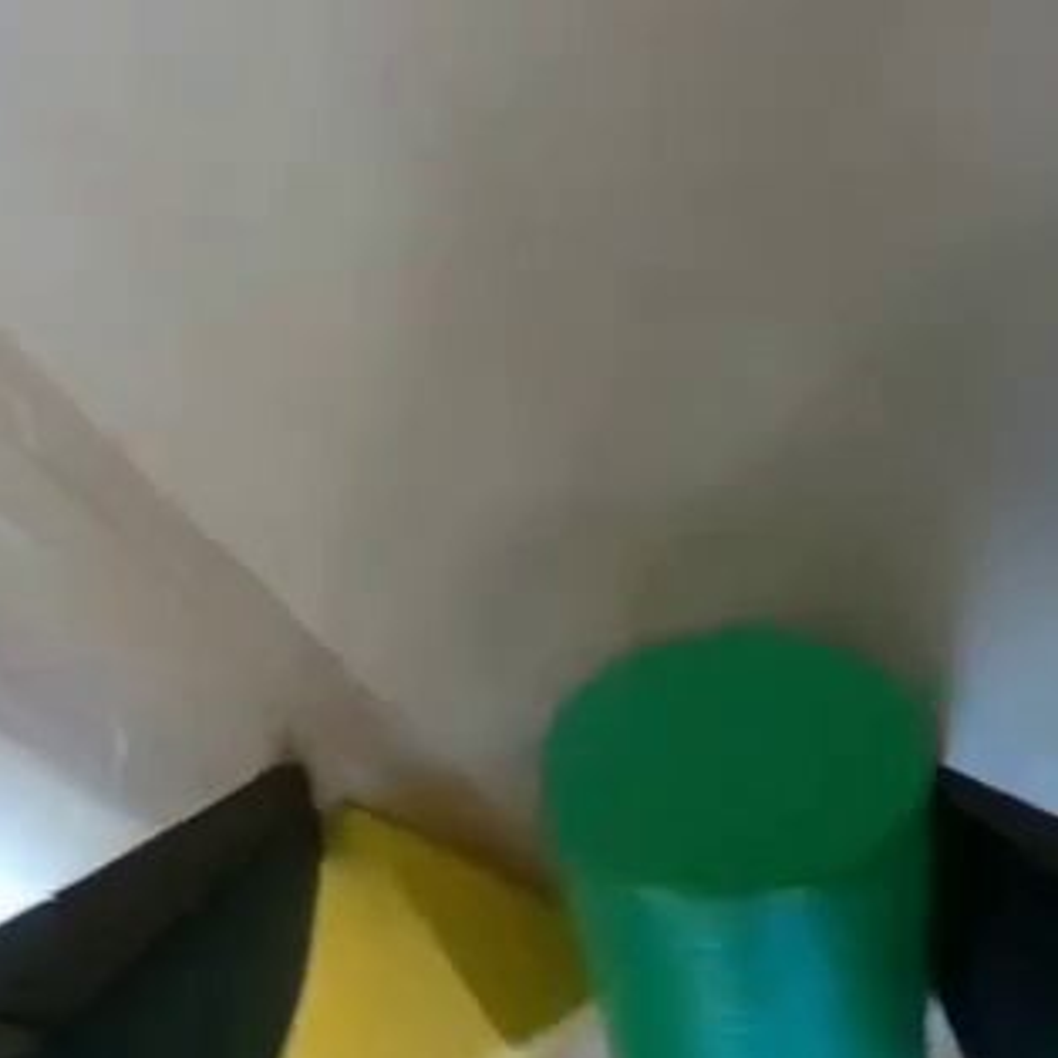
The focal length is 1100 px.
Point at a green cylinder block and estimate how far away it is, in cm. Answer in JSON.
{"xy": [742, 746], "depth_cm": 8.4}
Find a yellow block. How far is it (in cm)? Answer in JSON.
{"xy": [443, 982], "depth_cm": 10.1}
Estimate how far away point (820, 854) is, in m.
0.077
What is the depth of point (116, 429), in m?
0.083
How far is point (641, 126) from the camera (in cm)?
7.2
